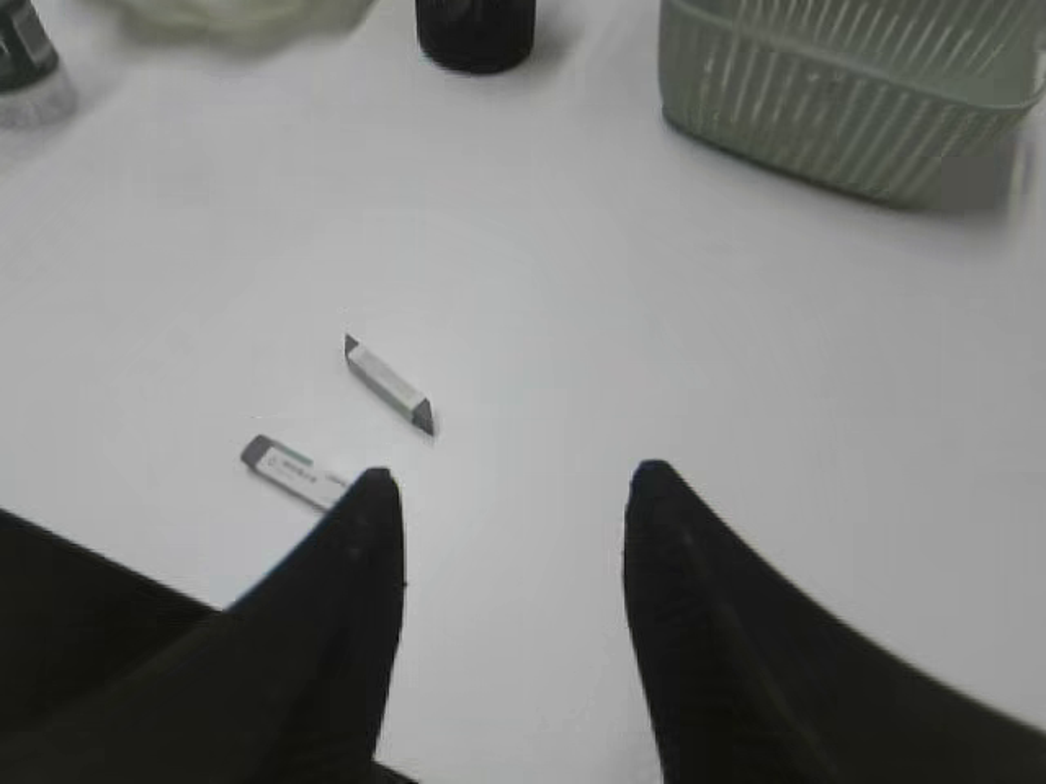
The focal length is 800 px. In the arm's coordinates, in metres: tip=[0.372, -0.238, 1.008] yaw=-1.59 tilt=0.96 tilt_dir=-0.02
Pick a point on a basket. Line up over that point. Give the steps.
Basket: pixel (852, 97)
Spot straight below the gripper: (512, 717)
Gap right in the picture ≈ 0.173 m
Gap up in the picture ≈ 0.276 m
Picture right, in the arm's axes = (cos(yaw), sin(yaw)) = (cos(-1.59), sin(-1.59)) = (-0.019, -1.000)
Picture up, in the arm's axes = (-sin(yaw), cos(yaw)) = (1.000, -0.019)
Move = gap right × picture right + gap up × picture up = 0.173 × (-0.019, -1.000) + 0.276 × (1.000, -0.019) = (0.273, -0.178) m
Goal = tip + move = (0.372, -0.238) + (0.273, -0.178) = (0.645, -0.416) m
Distance to move = √(0.273² + (-0.178)²) = 0.326 m
Lined up already (within 0.02 m)? 0.326 ≥ 0.02, so no
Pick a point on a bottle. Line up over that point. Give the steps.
Bottle: pixel (474, 36)
Spot straight below the gripper: (512, 717)
Gap right in the picture ≈ -0.018 m
Gap up in the picture ≈ 0.376 m
Picture right, in the arm's axes = (cos(yaw), sin(yaw)) = (cos(-1.59), sin(-1.59)) = (-0.019, -1.000)
Picture up, in the arm's axes = (-sin(yaw), cos(yaw)) = (1.000, -0.019)
Move = gap right × picture right + gap up × picture up = -0.018 × (-0.019, -1.000) + 0.376 × (1.000, -0.019) = (0.376, 0.011) m
Goal = tip + move = (0.372, -0.238) + (0.376, 0.011) = (0.748, -0.227) m
Distance to move = √(0.376² + 0.011²) = 0.376 m
Lined up already (within 0.02 m)? 0.376 ≥ 0.02, so no
